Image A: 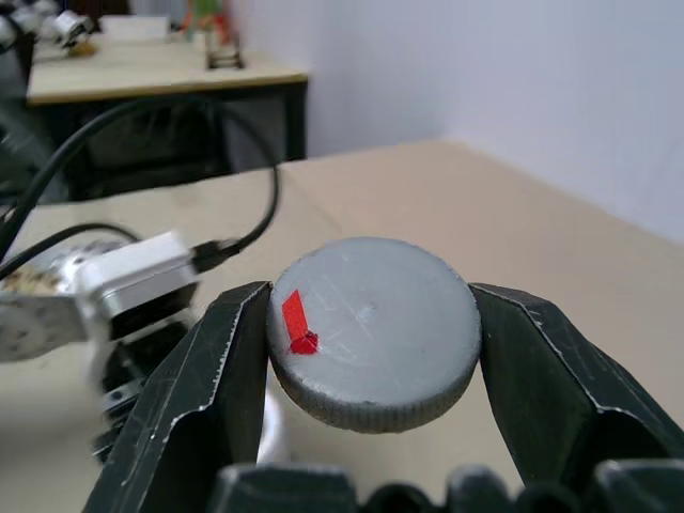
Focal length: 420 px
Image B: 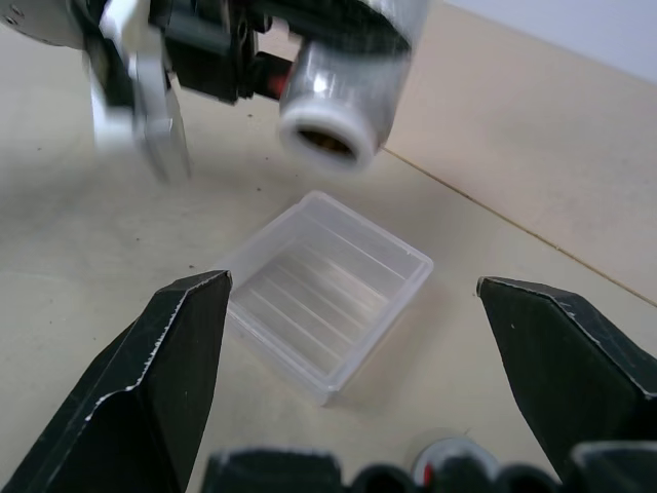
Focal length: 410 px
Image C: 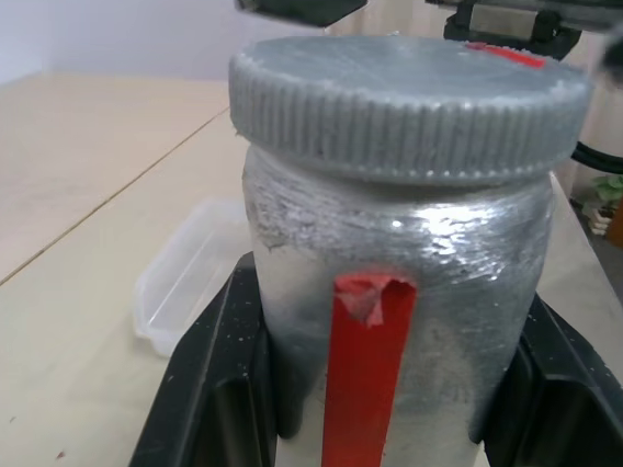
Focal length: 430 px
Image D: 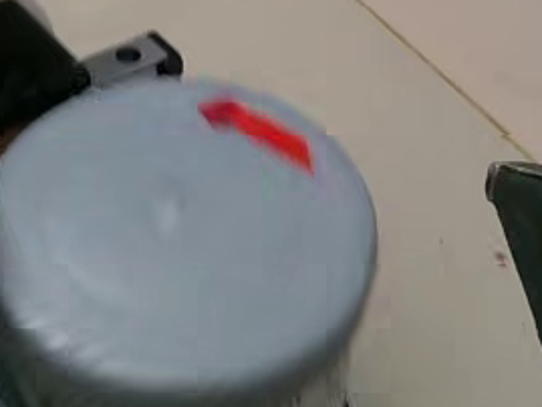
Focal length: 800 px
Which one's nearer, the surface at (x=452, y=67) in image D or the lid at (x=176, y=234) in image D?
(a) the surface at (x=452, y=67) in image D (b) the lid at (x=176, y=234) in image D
(b)
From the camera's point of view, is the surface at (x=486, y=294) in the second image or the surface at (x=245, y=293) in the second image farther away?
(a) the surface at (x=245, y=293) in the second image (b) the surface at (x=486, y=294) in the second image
(a)
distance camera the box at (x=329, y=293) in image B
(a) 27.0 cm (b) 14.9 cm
(a)
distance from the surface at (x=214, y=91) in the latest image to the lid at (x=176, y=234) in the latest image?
2.8 cm
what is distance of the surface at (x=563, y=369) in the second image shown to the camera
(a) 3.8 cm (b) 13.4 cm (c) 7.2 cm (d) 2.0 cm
(c)
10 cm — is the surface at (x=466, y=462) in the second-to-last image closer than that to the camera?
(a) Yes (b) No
(a)
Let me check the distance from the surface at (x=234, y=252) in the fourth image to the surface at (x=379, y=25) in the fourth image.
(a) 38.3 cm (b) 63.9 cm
(a)
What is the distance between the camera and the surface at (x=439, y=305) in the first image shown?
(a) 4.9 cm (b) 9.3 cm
(b)
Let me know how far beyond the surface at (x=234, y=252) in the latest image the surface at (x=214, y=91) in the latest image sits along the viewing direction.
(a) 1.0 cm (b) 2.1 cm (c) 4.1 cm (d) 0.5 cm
(b)
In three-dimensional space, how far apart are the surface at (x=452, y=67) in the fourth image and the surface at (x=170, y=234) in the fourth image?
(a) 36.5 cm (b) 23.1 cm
(a)
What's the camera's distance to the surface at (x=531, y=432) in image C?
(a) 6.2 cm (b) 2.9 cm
(a)
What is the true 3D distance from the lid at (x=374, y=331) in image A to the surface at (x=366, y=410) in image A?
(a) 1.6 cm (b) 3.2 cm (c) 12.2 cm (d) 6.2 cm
(a)
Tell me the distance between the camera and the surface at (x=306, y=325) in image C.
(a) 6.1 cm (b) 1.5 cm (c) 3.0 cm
(a)
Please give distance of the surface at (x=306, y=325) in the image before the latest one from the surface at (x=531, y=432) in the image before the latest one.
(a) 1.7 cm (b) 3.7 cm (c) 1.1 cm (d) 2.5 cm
(b)
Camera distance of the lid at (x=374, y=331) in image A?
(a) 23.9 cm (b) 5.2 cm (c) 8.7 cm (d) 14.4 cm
(c)
